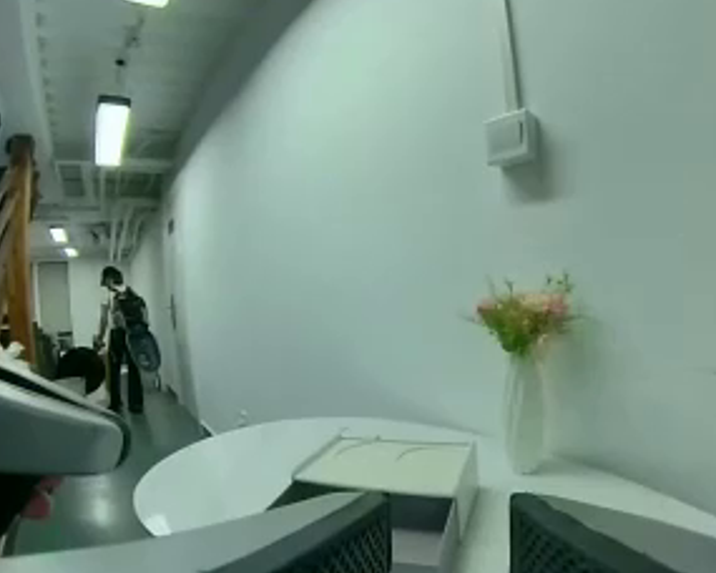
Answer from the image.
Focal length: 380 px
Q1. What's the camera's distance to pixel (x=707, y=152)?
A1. 14.8 inches

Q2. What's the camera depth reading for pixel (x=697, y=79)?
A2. 14.7 inches

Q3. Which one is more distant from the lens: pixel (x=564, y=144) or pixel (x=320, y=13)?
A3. pixel (x=320, y=13)

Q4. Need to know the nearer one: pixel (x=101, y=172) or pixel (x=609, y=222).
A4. pixel (x=609, y=222)

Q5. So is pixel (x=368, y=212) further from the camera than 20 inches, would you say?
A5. yes

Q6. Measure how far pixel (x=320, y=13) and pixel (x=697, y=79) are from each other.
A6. 48.9 inches

